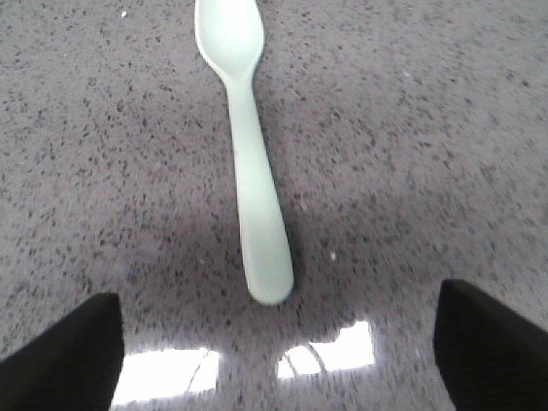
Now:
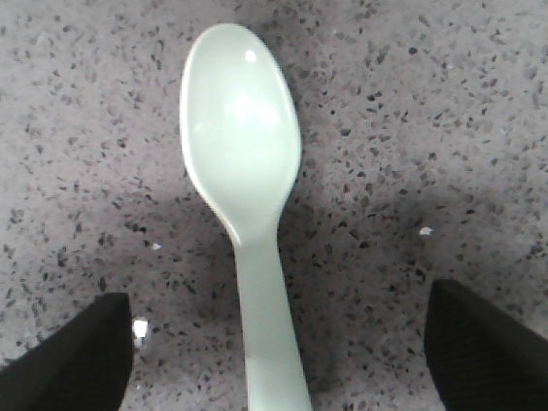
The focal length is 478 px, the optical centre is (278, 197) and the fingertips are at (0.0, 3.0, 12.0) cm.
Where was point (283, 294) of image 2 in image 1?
[257, 118]
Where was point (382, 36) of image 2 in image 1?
out of view
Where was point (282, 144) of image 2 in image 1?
[253, 32]
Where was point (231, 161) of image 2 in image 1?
[224, 39]
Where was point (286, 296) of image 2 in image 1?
[258, 121]
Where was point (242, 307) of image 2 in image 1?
[232, 129]
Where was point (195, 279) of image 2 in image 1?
[202, 119]
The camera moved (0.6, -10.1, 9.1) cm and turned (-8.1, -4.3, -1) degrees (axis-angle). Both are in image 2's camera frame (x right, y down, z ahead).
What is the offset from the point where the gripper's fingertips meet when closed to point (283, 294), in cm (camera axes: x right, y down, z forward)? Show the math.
Same point in image 1: (257, 118)
Lens distortion: small
Without the rotation = (257, 118) rotated by (8.1, 4.3, 1) degrees = (295, 46)
Parallax in y = 46 − 294 = -248 px
Pixels from centre = 46 − 197 = -151 px
Depth = (focal length × move down − pixels from centre × move ahead) / parallax = (478 × (-10.1) − (-151) × 9.1) / (-248) = (-4827.8 − (-1374.1)) / (-248) = -3453.7 / (-248) = 13.9 cm
Right of the camera = (x − centre x) × depth / focal length = (283 − 278) × 13.9 / 478 = 0.1 cm
Down from the camera = (y − centre y) × depth / focal length = (294 − 197) × 13.9 / 478 = 2.8 cm
Offset = (right, down, depth) − fingertips = (0.1, 2.8, 13.9) − (0.0, 3.0, 12.0) = (0.1, -0.2, 1.9) cm
If I closed now, would that point be between the fingertips? no
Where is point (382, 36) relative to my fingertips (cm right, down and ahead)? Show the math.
Same point in image 1: out of view, so can't triangulate
Estimated depth ≈ 14.5 cm
Right of the camera = (x − centre x) × depth / focal length = (382 − 278) × 14.5 / 478 = 3.2 cm
Down from the camera = (y − centre y) × depth / focal length = (36 − 197) × 14.5 / 478 = -4.9 cm
Offset = (right, down, depth) − fingertips = (3.2, -4.9, 14.5) − (0.0, 3.0, 12.0) = (3.2, -7.9, 2.5) cm
If I closed now, would that point be between the fingertips? no
